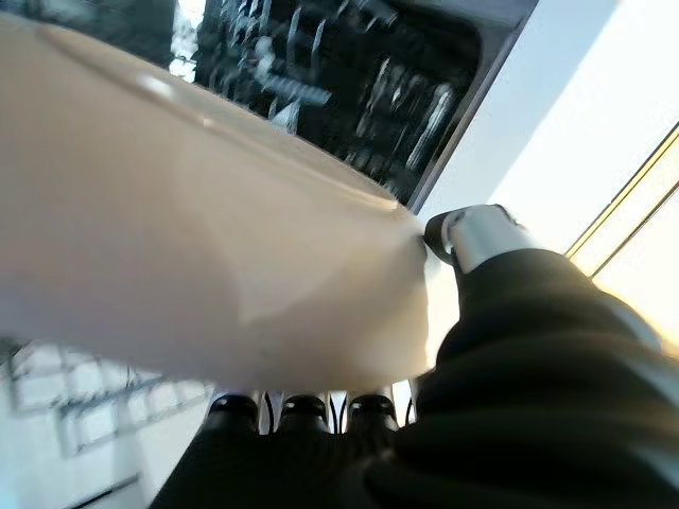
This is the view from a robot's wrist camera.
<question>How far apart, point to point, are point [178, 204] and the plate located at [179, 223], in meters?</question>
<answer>Straight line: 0.005 meters.</answer>
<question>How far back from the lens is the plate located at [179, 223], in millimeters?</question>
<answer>I'd estimate 77 millimeters.</answer>
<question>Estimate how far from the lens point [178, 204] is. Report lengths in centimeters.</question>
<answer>About 7.7 centimeters from the camera.</answer>
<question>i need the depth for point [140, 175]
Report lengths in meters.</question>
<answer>0.075 meters from the camera.</answer>
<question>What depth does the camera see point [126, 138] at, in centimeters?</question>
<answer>Its depth is about 7.4 centimeters.</answer>
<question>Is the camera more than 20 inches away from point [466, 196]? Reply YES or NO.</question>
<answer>NO</answer>
